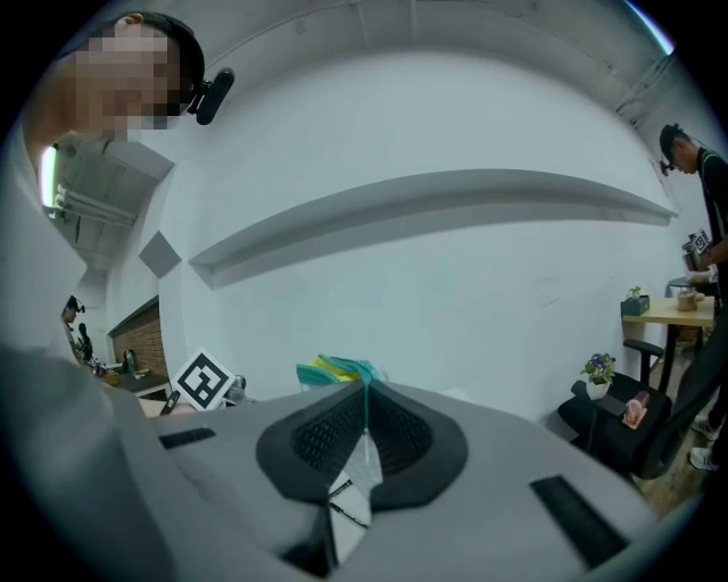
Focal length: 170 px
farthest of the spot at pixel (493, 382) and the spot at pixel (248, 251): The spot at pixel (248, 251)
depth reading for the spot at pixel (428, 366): 0.596 metres
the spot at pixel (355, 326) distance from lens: 0.652 metres
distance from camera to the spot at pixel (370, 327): 0.642 metres
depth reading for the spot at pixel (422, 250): 0.632 metres
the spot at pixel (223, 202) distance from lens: 0.638 metres
